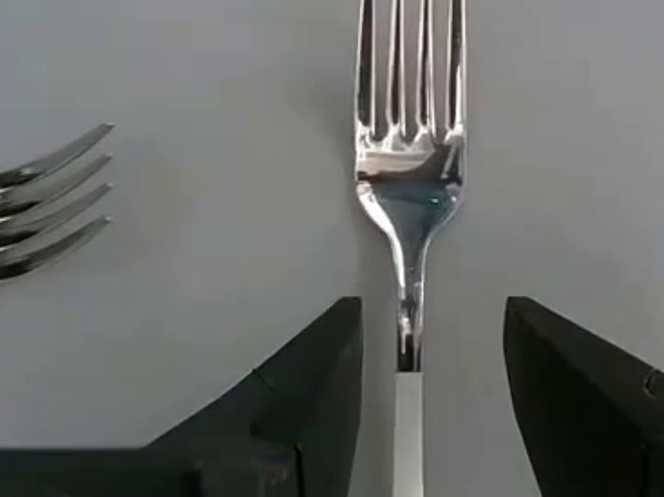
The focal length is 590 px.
Query: How far does the silver-tined fork at column 409, row 178 lie from the point of view of this shot? A rough figure will do.
Result: Around 5 inches.
Query: Distance of pixel column 494, row 427 relative to pixel column 520, row 6? A rough figure will do.
Result: 4 inches or so.
Query: Depth estimate for pixel column 661, row 111, please. A rough figure will do.
Result: Looks like 5 inches.
Query: Is pixel column 346, row 382 less than 5 inches out from the lens? Write 1 for yes and 0 for no.
Result: 1
